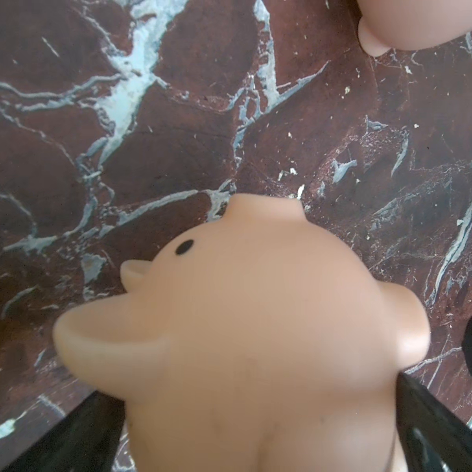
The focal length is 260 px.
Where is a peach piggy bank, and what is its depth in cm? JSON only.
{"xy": [254, 343], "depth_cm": 6.8}
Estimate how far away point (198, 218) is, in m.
0.152
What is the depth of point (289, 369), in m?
0.067
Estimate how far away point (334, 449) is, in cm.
6.8
